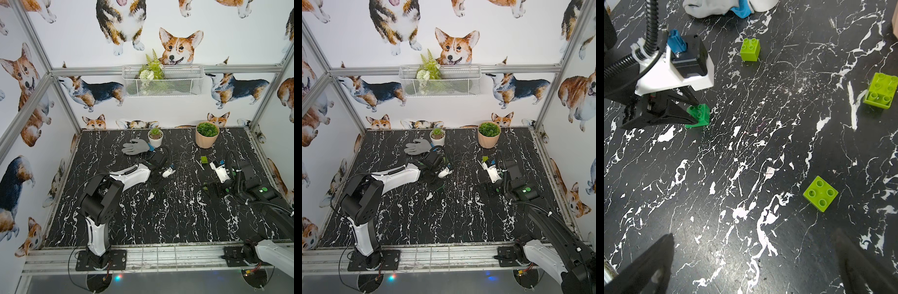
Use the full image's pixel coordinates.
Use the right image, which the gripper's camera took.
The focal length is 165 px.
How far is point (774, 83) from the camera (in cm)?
30.7
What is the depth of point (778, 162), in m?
0.26
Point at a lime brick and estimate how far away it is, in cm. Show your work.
Location: (821, 193)
Edges: (812, 203), (828, 184)
Span in the image = sqrt((828 - 812)^2 + (203 - 184)^2) = 25 px
True span ≈ 3.2 cm
Depth = focal length * true span / span in the image = 165 * 3.2 / 25 = 21.1 cm
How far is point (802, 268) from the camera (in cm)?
21.3
